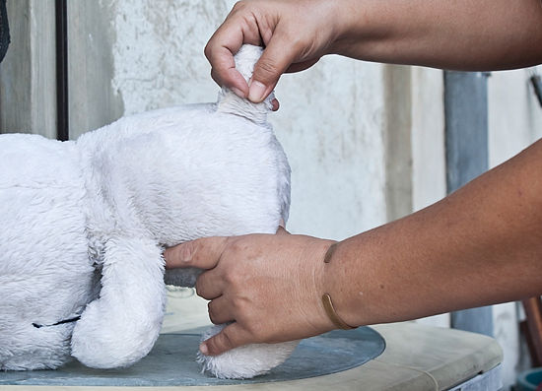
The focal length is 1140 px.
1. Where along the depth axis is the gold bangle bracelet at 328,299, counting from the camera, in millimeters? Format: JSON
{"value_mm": 894}
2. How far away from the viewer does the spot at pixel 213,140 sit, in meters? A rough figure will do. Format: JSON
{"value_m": 0.95}
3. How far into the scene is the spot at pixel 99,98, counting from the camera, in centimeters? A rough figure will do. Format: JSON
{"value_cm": 126}
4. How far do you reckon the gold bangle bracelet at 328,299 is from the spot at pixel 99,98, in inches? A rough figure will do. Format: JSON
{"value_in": 19}
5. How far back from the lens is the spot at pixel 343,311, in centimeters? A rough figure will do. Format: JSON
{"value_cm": 90}
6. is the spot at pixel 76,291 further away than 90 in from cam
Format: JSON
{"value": false}
